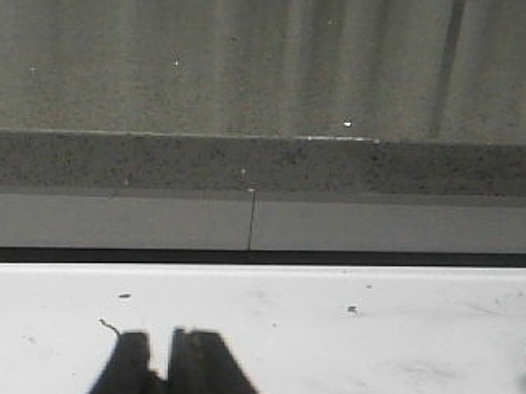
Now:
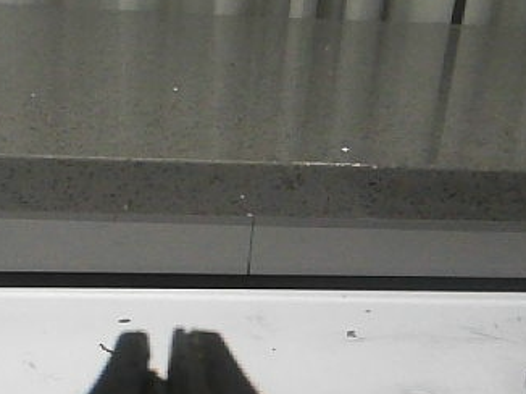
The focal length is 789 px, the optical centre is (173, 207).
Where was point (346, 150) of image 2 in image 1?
[348, 125]
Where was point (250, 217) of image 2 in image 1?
[251, 192]
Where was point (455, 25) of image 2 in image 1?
out of view
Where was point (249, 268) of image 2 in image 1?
[250, 244]
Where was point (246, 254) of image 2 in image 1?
[246, 229]
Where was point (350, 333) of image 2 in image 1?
[351, 308]
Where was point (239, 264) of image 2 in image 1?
[240, 239]
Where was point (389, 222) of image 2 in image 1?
[391, 197]
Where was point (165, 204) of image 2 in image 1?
[165, 179]
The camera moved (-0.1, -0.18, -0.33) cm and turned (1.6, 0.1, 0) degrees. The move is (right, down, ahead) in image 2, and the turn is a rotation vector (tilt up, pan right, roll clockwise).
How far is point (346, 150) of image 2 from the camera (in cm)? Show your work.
Match in image 1: (348, 125)
Lens distortion: small
Corrected for the turn = (348, 125) rotated by (-1.6, -0.1, 0) degrees = (346, 147)
Shift in y = 147 - 150 = -3 px, too small to triangulate
Depth ≈ 55.5 cm
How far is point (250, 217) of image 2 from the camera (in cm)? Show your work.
Match in image 1: (251, 192)
Lens distortion: small
Corrected for the turn = (251, 192) rotated by (-1.6, -0.1, 0) degrees = (250, 214)
Shift in y = 214 - 217 = -3 px, too small to triangulate
Depth ≈ 54.0 cm
